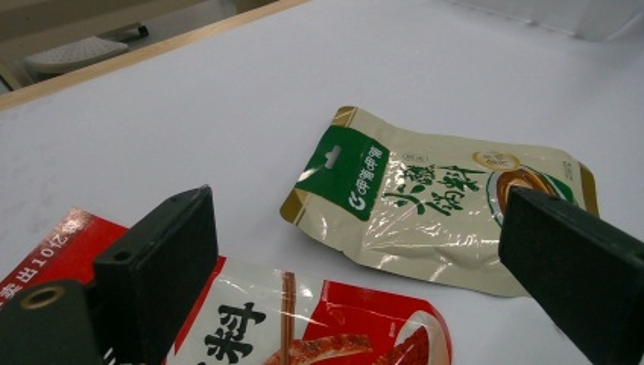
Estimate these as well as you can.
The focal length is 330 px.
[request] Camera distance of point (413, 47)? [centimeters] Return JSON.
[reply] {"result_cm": 35.6}
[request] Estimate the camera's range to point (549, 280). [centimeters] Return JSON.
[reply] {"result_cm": 7.8}
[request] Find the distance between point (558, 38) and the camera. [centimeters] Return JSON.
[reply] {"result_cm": 35.3}
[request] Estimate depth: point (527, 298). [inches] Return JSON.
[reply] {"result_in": 6.5}
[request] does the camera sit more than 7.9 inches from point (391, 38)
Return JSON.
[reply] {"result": true}
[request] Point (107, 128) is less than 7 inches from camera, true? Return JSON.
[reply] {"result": false}
